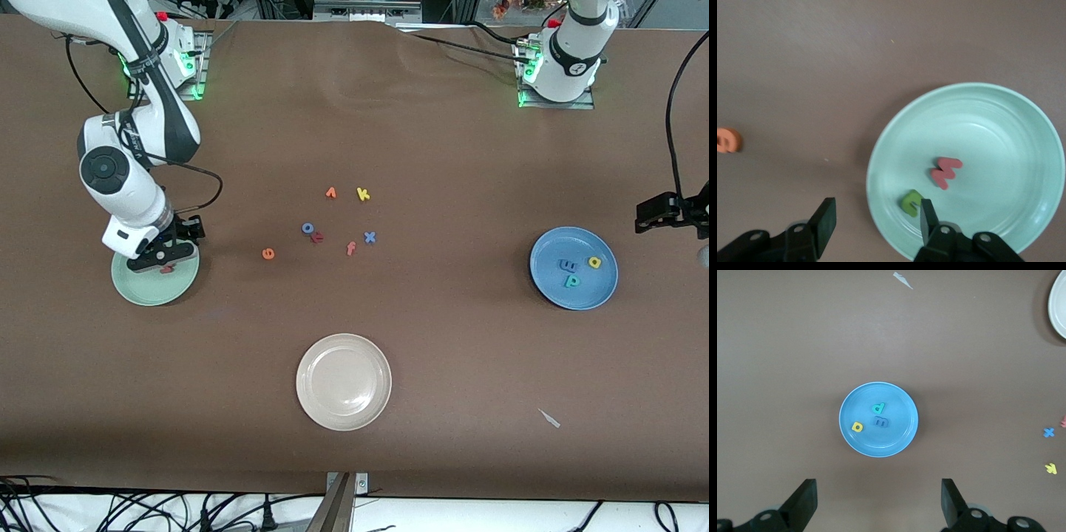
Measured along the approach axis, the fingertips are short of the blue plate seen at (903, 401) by thirty-eight centimetres.
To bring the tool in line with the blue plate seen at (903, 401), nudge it right.
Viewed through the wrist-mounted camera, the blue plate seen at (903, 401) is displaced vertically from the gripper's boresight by three centimetres up.
